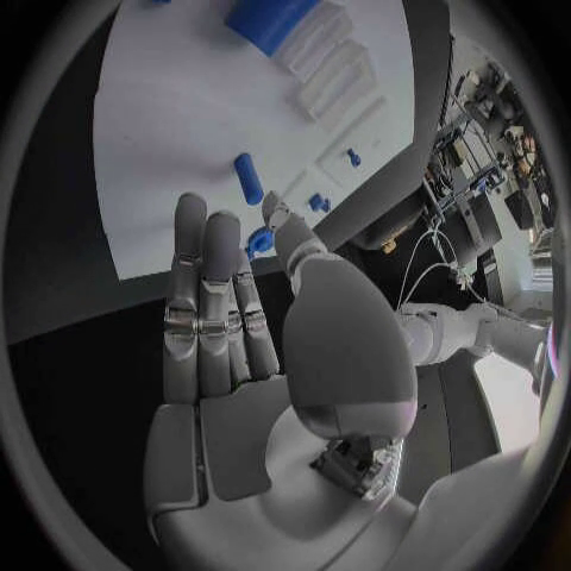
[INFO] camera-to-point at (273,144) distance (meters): 0.137
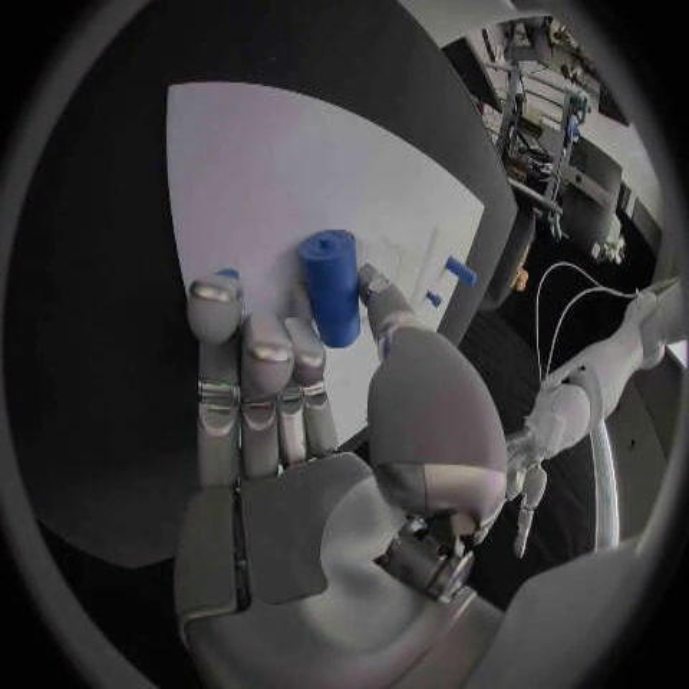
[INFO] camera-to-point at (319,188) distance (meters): 0.100
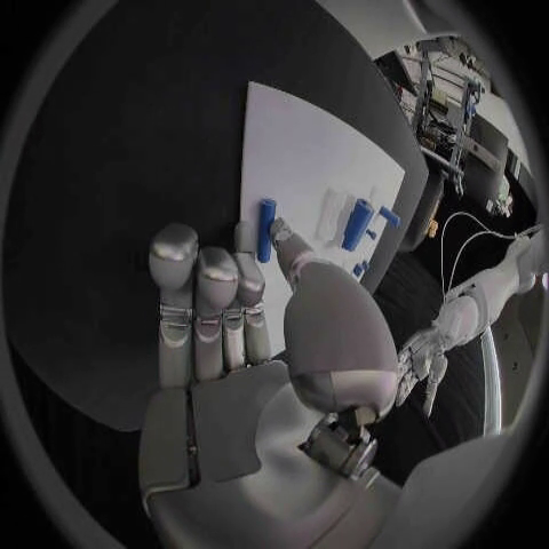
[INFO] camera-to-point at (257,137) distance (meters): 0.104
